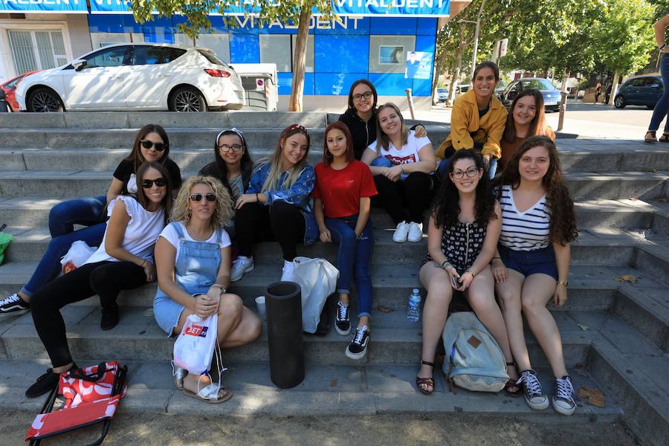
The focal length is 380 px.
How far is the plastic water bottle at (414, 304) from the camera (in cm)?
302.0
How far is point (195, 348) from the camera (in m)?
2.424
